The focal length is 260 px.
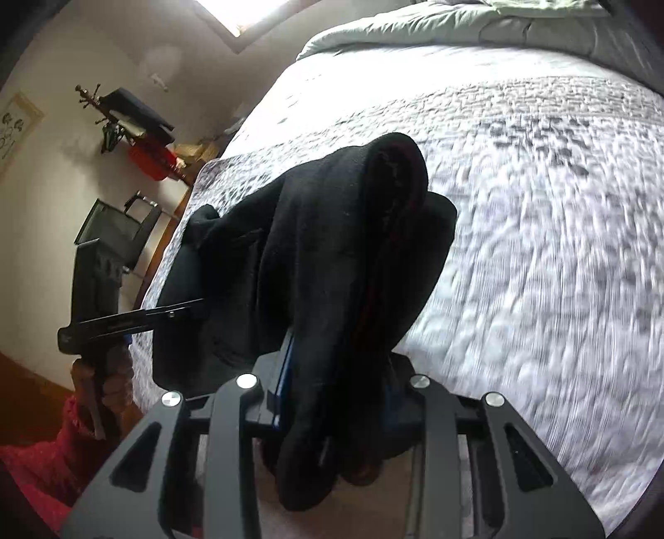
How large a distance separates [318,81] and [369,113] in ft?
1.644

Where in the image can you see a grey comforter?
[436,29]

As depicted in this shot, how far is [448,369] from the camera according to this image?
0.183 metres

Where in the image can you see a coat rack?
(89, 95)

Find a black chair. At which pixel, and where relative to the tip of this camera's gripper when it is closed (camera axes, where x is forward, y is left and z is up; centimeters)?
[116,231], offset (136.0, 177.2, 36.6)

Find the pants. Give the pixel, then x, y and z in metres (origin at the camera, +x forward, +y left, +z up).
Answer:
(332,231), at (0.076, 0.001, 0.012)

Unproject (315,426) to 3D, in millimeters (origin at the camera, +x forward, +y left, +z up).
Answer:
(72, 6, -50)

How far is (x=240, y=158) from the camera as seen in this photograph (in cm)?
69.2

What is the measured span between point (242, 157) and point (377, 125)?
45.7 cm

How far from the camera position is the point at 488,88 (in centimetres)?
31.2

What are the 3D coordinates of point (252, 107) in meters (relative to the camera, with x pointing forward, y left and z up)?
(1.855, 0.733, 1.484)

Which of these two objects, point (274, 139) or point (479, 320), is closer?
point (479, 320)

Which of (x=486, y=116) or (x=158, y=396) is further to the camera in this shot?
(x=158, y=396)

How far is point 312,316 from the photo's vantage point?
82mm

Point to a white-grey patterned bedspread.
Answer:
(539,248)

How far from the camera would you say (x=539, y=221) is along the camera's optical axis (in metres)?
0.182

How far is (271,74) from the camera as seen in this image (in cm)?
156.8

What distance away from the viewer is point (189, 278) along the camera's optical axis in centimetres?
24.3

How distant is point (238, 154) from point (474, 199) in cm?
76.6

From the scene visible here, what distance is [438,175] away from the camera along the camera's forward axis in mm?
275

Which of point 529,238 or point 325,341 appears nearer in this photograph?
point 325,341

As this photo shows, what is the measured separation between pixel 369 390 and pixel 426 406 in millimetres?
21
